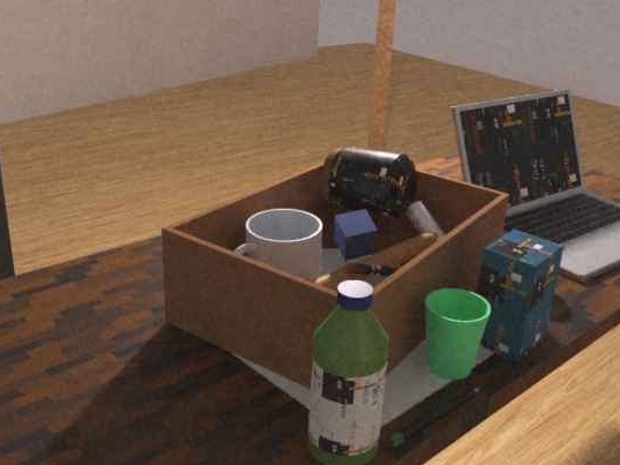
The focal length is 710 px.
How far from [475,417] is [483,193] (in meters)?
0.346

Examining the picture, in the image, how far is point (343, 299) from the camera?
0.594 meters

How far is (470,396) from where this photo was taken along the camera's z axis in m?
0.731

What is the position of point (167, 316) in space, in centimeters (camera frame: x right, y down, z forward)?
(-16.4, 9.8, 84.8)

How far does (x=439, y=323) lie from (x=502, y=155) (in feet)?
1.709

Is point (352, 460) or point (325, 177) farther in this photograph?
point (325, 177)

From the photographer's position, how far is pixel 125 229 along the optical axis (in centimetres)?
282.8

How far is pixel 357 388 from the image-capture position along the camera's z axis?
0.605 m

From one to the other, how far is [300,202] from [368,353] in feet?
1.419

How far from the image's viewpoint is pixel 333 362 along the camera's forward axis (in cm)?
59.9

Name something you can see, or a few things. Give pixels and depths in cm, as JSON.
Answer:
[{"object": "pen", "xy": [431, 417], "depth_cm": 69.6}, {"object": "jar", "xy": [368, 180], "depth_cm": 94.9}, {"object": "bottle", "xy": [348, 381], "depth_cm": 60.2}, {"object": "cup", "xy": [454, 336], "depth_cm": 73.4}]

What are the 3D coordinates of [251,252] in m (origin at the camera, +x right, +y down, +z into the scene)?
(-0.069, 0.023, 0.855)

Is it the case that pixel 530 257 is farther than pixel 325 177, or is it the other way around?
pixel 325 177

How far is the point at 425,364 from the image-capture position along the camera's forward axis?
79.1 cm

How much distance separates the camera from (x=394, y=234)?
1076 millimetres

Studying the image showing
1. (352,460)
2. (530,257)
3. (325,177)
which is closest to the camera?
(352,460)

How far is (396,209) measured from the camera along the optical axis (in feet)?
3.154

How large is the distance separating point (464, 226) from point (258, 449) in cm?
35.8
